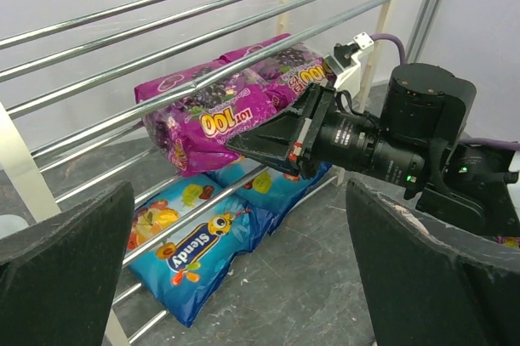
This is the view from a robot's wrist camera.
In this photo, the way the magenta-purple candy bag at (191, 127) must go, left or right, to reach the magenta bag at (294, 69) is right.
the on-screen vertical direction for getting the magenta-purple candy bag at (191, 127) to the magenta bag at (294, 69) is up
